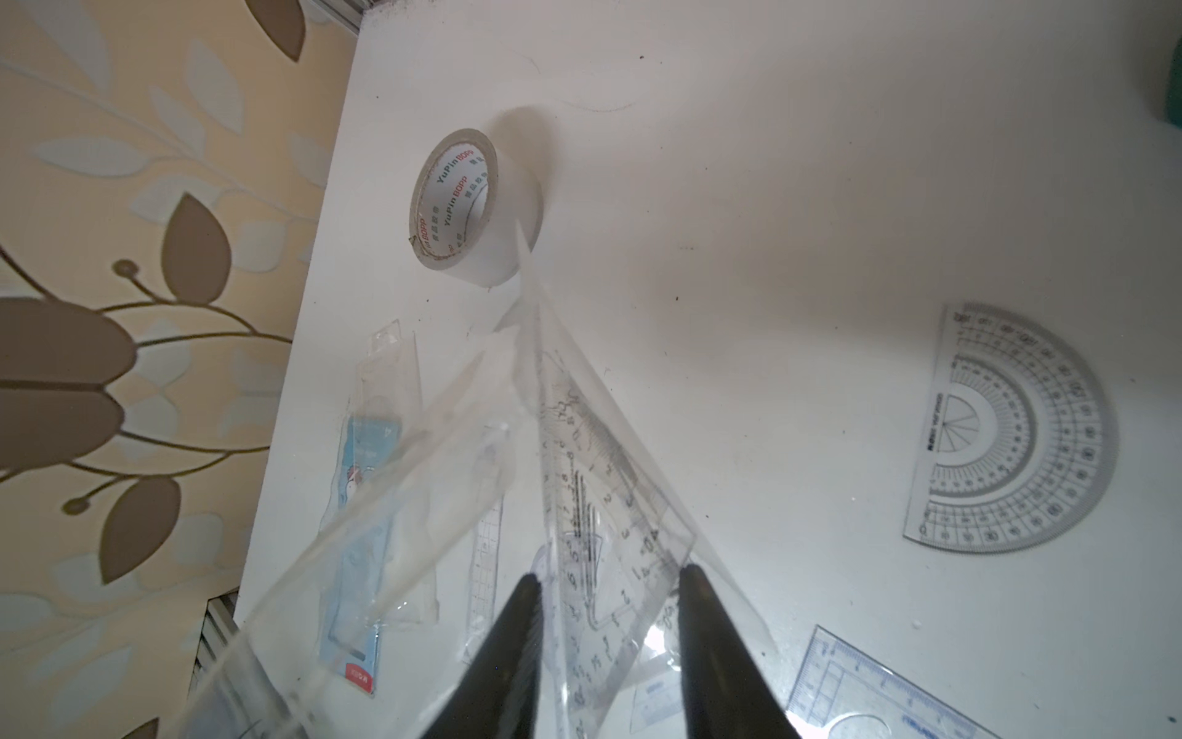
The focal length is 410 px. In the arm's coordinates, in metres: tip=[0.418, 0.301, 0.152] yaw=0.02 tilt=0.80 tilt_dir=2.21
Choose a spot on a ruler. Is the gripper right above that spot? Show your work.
Ruler: at (847, 686)
Spot straight below the gripper: (741, 507)
Offset right in the picture ≈ 0.044 m
Offset up in the picture ≈ -0.069 m
Picture right, in the arm's axes = (cos(yaw), sin(yaw)) = (cos(0.02), sin(0.02)) = (1.000, 0.020)
Picture up, in the arm's axes = (-sin(yaw), cos(yaw)) = (-0.020, 1.000)
Move = offset right * picture right + offset up * picture up = 0.044 * (1.000, 0.020) + (-0.069) * (-0.020, 1.000) = (0.045, -0.068) m
Target = tip + move = (0.418, 0.301) + (0.045, -0.068) = (0.463, 0.233) m
Length of the move = sqrt(0.045^2 + (-0.068)^2) = 0.082 m
Lined up (within 0.02 m)? 0.082 >= 0.02, so no
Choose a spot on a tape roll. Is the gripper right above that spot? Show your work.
Tape roll: at (474, 178)
Spot straight below the gripper: (741, 507)
Offset right in the picture ≈ -0.193 m
Offset up in the picture ≈ 0.222 m
Picture right, in the arm's axes = (cos(yaw), sin(yaw)) = (cos(0.02), sin(0.02)) = (1.000, 0.020)
Picture up, in the arm's axes = (-sin(yaw), cos(yaw)) = (-0.020, 1.000)
Move = offset right * picture right + offset up * picture up = -0.193 * (1.000, 0.020) + 0.222 * (-0.020, 1.000) = (-0.197, 0.218) m
Target = tip + move = (0.418, 0.301) + (-0.197, 0.218) = (0.221, 0.519) m
Length of the move = sqrt((-0.197)^2 + 0.218^2) = 0.294 m
Lined up (within 0.02 m)? 0.294 >= 0.02, so no
